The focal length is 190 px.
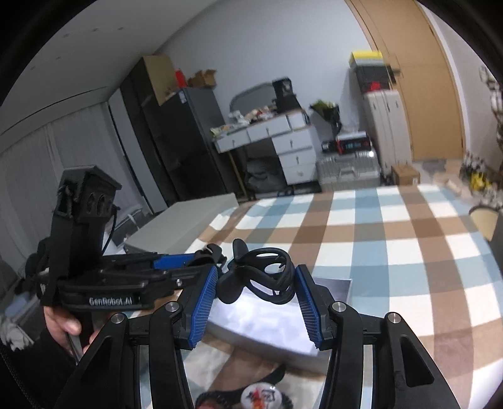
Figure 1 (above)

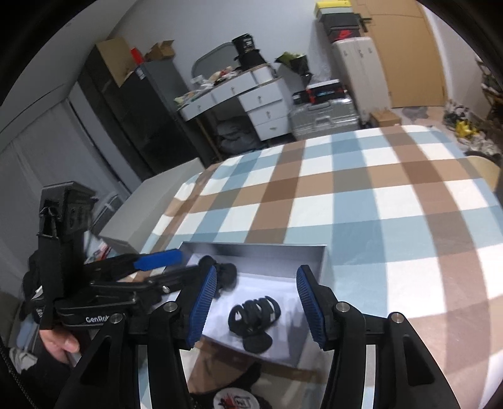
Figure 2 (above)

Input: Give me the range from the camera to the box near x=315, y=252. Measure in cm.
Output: The box near x=315, y=252 sits about 16 cm away.
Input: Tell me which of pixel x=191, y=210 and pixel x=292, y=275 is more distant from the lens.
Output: Pixel x=191, y=210 sits farther back.
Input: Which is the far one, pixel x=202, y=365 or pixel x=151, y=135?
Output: I'd go with pixel x=151, y=135.
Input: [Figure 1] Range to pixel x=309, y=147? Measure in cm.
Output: Pixel x=309, y=147 sits about 152 cm away.
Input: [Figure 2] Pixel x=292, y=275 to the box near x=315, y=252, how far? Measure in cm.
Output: Roughly 5 cm in a straight line.
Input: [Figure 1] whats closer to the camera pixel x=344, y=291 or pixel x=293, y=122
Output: Pixel x=344, y=291, I think.
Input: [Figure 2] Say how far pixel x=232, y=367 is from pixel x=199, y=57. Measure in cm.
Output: It comes to 237 cm.
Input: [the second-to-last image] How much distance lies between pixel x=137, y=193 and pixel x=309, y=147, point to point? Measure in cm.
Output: Best guess: 294 cm.
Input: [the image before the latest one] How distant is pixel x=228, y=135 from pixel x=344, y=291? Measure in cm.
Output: About 184 cm.
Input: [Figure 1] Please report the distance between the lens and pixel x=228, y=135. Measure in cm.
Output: The camera is 176 cm from pixel x=228, y=135.
